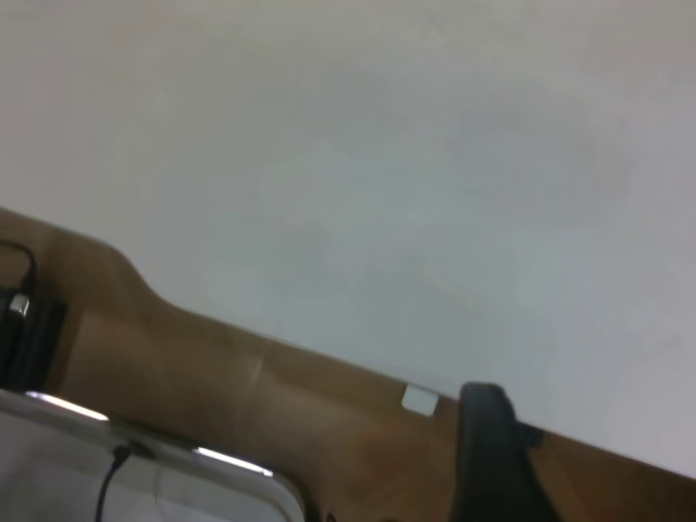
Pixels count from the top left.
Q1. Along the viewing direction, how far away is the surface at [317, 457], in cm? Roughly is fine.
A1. The surface at [317, 457] sits about 125 cm away.

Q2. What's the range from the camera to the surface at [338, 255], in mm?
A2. About 427 mm.

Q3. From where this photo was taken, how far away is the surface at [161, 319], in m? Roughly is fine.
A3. Roughly 1.30 m.

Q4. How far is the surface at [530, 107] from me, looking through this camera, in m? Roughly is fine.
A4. Roughly 0.45 m.

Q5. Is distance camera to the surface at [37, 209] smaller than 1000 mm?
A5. yes

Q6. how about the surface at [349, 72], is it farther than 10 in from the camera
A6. yes

